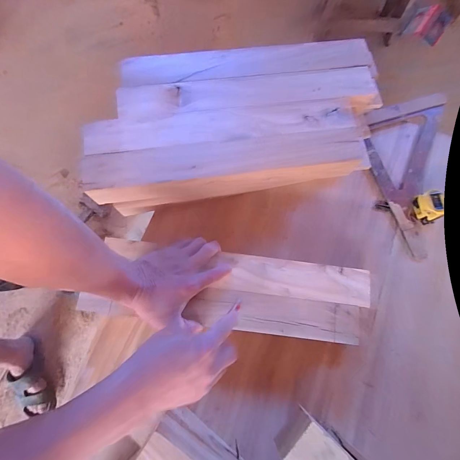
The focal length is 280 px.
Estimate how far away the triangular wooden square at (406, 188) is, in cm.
56.9
